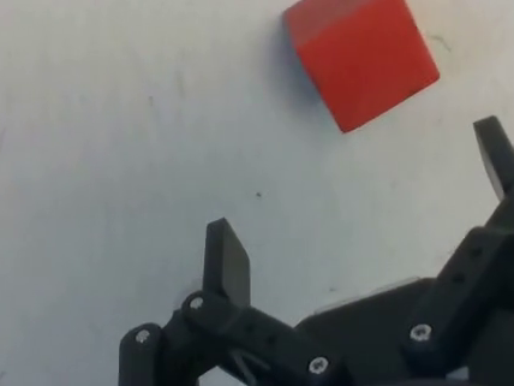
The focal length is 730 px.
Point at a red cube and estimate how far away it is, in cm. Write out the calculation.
Location: (360, 47)
Edge pixels: (307, 73), (414, 19)
Size in the image = sqrt((414 - 307)^2 + (73 - 19)^2) = 120 px
Physical size ≈ 4.9 cm
Depth = focal length * physical size / size in the image = 730 * 4.9 / 120 = 29.8 cm
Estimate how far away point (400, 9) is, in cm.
30.5
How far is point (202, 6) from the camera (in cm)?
34.8
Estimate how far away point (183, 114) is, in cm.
38.0
